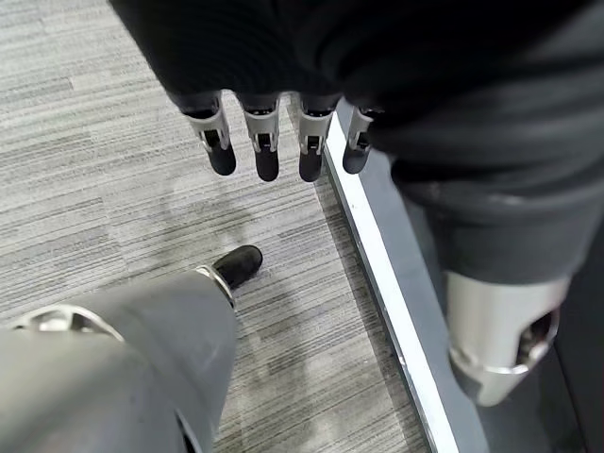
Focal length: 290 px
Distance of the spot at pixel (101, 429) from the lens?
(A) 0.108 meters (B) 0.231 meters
A
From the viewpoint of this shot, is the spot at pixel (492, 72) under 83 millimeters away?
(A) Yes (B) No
A
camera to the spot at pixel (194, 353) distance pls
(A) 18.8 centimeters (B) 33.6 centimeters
A
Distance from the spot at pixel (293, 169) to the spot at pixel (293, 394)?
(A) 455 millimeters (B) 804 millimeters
A
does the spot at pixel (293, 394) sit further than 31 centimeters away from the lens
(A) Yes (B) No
A
